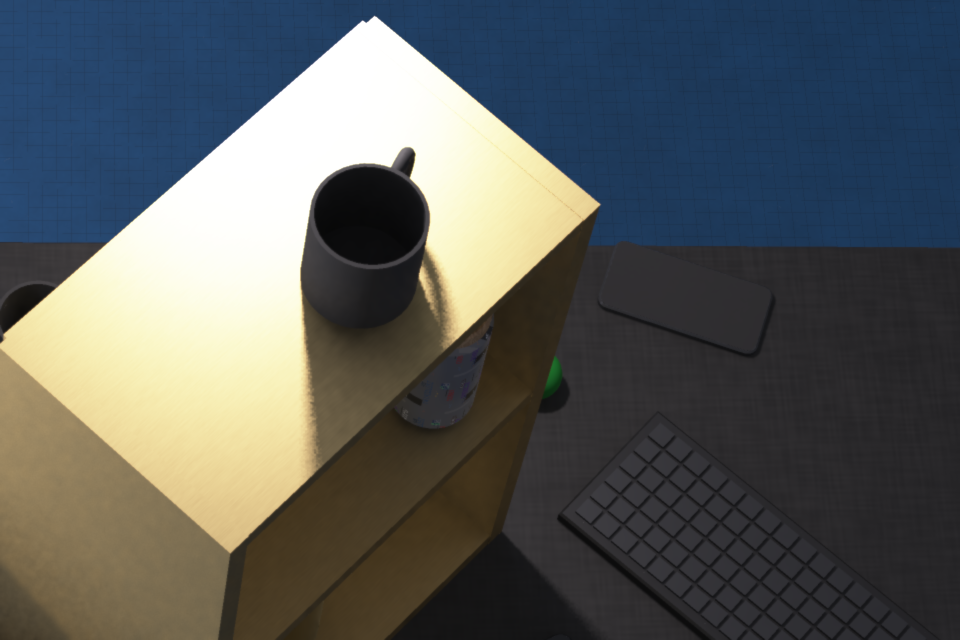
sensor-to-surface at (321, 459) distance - 2.4 m.
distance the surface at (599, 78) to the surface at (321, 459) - 1.9 m.
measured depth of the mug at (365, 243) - 2.4 m.
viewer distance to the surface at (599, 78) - 4.3 m.
